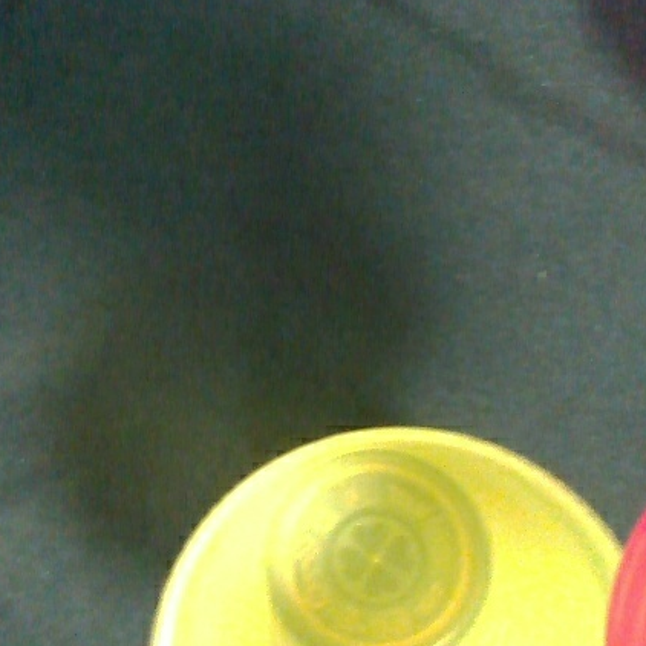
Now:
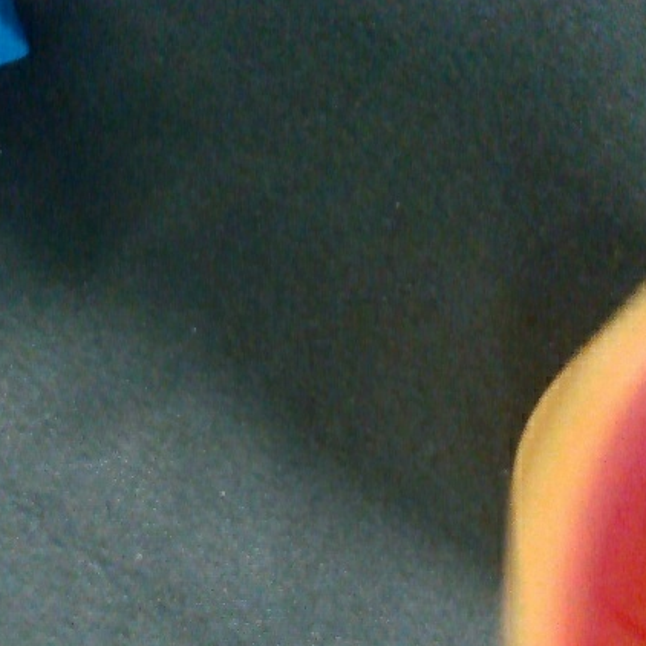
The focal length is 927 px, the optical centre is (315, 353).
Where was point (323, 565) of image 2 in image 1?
[115, 618]
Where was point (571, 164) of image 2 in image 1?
[275, 336]
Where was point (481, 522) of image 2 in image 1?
hidden
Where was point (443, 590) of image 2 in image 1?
hidden
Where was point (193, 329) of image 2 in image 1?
[19, 458]
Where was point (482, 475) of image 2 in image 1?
hidden
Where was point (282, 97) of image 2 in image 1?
[75, 295]
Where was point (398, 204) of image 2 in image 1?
[159, 366]
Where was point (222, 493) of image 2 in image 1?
[43, 571]
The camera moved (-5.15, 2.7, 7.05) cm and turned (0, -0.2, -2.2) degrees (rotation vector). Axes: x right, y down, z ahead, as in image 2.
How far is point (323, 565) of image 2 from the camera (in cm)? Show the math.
Same point in image 1: (115, 618)
Lens distortion: small
Without the rotation = (115, 618) rotated by (0, 0.2, 2.2) degrees = (108, 610)
Shift in x = 108 − 323 = -215 px
Pixels from centre = 108 − 315 = -207 px
Depth = (focal length × move right − pixels from centre × move ahead) / shift = (927 × (-5.15) − (-207) × 7.05) / (-215) = (-4774.05 − (-1459.35)) / (-215) = -3314.7 / (-215) = 15.4 cm
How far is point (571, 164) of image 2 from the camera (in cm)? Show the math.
Same point in image 1: (275, 336)
Lens distortion: small
Without the rotation = (275, 336) rotated by (0, 0.2, 2.2) degrees = (279, 335)
Shift in x = 279 − 571 = -292 px
Pixels from centre = 279 − 315 = -36 px
Depth = (focal length × move right − pixels from centre × move ahead) / shift = (927 × (-5.15) − (-36) × 7.05) / (-292) = (-4774.05 − (-253.8)) / (-292) = -4520.25 / (-292) = 15.5 cm
